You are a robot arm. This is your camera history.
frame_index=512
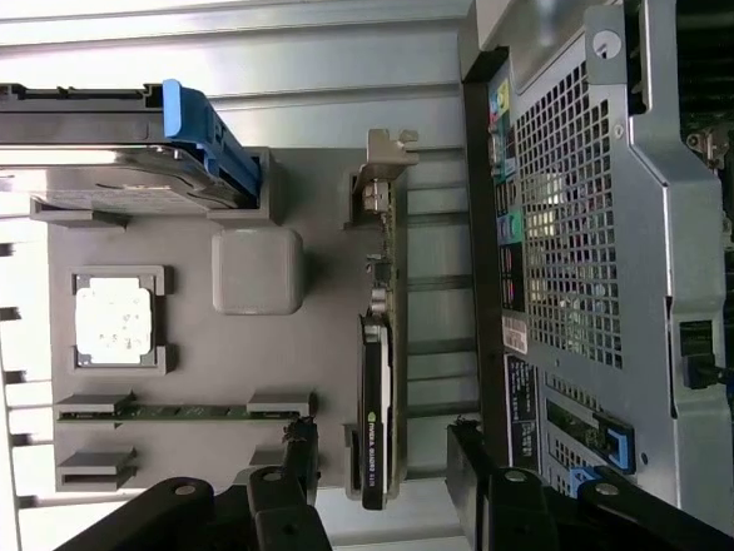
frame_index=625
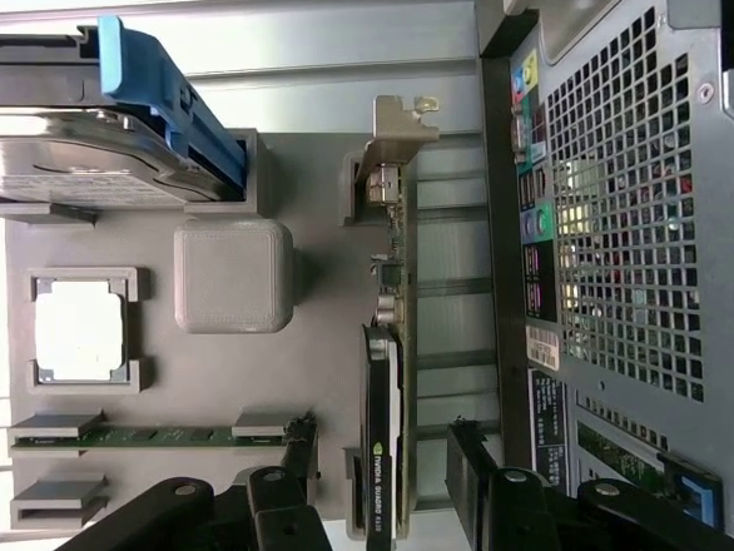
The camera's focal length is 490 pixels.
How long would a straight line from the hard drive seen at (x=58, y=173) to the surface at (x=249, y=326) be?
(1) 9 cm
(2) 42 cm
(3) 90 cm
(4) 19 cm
1
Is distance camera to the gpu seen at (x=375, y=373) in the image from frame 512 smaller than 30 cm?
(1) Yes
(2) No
1
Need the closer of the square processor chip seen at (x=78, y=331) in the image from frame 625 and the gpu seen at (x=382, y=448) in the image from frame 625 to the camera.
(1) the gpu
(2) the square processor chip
1
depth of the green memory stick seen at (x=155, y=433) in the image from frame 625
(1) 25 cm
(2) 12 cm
1
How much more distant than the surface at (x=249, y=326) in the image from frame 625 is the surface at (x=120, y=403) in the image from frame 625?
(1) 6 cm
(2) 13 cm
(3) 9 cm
2
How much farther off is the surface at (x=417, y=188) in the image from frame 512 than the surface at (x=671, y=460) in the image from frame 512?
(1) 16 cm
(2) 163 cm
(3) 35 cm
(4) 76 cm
1
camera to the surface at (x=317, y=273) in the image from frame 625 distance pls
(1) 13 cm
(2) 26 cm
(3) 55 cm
2
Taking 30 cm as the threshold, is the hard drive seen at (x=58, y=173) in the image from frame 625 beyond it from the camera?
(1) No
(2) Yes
1
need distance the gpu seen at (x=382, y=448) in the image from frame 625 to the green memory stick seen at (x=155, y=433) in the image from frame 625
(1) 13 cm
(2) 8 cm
1
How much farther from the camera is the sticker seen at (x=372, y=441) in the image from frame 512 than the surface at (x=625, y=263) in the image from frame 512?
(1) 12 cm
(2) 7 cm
2
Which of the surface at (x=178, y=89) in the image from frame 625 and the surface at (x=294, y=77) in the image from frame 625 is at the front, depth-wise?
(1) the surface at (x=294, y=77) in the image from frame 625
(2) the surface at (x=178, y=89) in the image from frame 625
2
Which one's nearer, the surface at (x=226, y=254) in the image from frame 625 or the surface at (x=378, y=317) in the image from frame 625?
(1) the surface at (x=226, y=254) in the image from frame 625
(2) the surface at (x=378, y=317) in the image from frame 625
1
